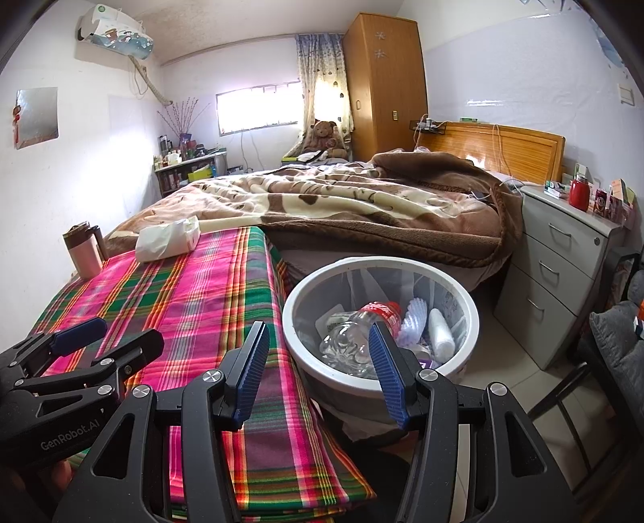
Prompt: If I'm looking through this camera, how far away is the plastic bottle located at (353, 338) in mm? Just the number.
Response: 248

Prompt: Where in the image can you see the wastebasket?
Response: (460, 292)

